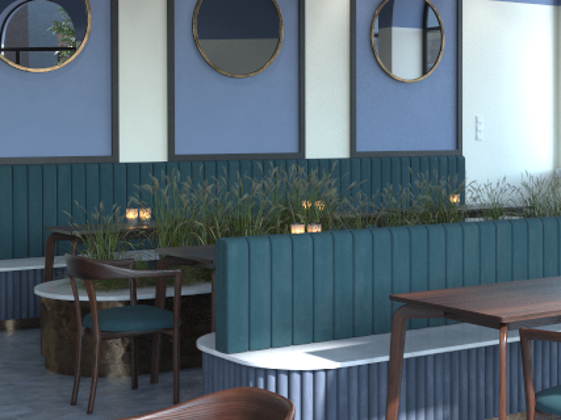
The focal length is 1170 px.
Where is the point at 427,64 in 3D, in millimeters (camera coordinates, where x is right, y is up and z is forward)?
(1387, 1371, 10897)

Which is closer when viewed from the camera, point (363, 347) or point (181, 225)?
point (363, 347)

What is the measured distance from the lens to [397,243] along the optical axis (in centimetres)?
557

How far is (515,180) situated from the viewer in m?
11.6

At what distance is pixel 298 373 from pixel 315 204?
3.33 m

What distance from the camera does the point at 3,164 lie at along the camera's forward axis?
8928 mm

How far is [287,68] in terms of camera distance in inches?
399

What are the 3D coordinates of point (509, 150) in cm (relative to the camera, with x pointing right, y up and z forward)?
(228, 59, 1149)

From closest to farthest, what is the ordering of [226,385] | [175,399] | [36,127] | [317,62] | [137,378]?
[226,385]
[175,399]
[137,378]
[36,127]
[317,62]

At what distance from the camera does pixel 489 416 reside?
539 centimetres

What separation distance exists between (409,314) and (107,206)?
4977mm

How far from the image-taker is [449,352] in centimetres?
525

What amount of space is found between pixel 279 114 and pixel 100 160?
5.45 feet

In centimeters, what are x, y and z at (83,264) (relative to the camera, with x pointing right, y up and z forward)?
(-97, -27, 596)

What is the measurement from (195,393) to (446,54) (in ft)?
18.3

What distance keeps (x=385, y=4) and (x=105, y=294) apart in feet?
15.9

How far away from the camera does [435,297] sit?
4.64m

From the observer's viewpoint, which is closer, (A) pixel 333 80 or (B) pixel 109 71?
(B) pixel 109 71

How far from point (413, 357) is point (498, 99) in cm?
668

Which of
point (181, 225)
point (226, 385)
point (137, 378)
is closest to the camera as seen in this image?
point (226, 385)

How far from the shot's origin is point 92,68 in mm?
9252

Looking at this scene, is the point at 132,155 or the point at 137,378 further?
the point at 132,155

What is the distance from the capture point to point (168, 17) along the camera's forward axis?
9.52 m
